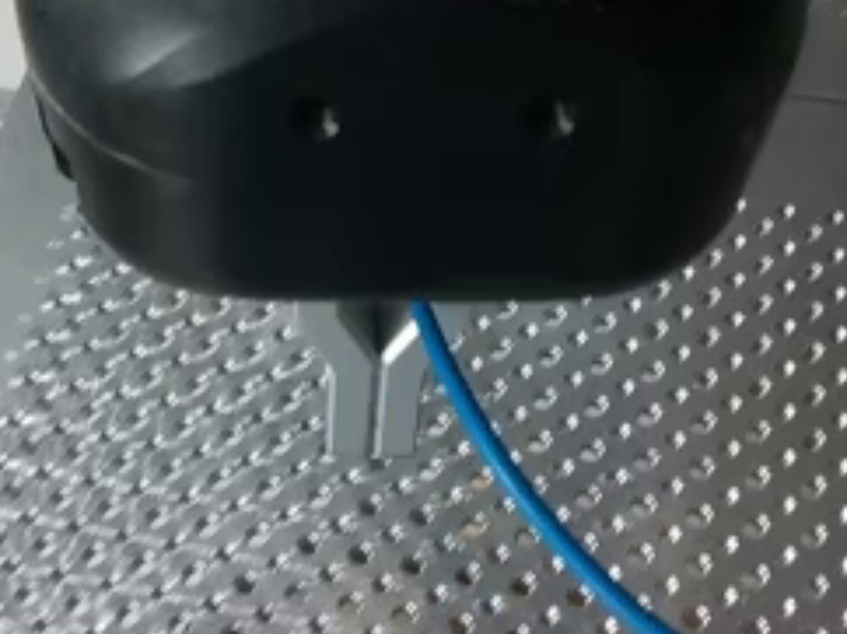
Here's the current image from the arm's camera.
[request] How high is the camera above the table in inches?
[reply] 14.9 in
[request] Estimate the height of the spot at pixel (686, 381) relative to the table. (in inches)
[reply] 0.0 in
